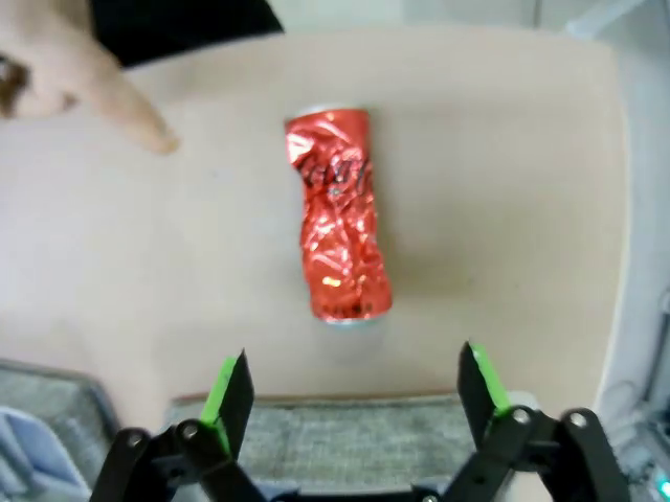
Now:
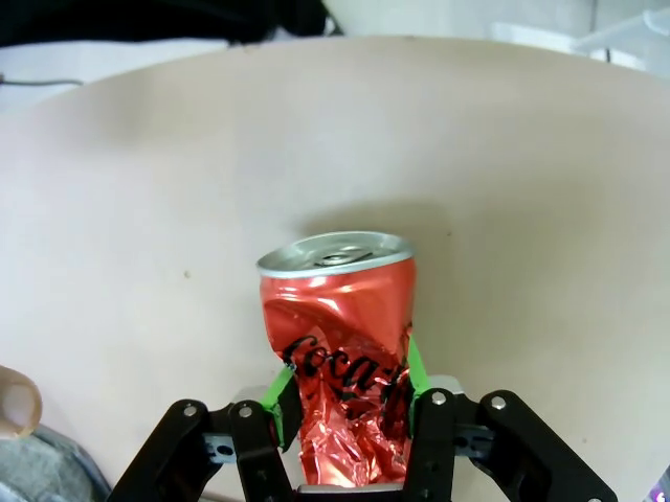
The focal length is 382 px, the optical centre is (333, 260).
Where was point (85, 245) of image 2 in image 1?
[140, 170]
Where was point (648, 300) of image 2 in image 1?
[522, 161]
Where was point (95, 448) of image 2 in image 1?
[114, 374]
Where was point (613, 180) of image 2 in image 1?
[471, 87]
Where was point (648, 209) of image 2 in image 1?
[502, 102]
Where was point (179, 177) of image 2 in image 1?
[215, 113]
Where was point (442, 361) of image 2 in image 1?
[383, 213]
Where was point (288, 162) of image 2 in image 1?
[281, 98]
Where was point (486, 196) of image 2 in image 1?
[392, 104]
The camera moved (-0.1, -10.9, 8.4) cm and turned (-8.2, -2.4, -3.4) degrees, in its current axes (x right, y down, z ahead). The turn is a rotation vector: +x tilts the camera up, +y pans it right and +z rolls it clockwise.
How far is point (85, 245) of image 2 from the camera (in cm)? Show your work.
Match in image 1: (140, 170)
Lens distortion: too large to triangulate
Depth ~ 17.6 cm
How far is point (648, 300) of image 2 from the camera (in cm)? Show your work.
Match in image 1: (522, 161)
Lens distortion: too large to triangulate
Depth ~ 13.0 cm
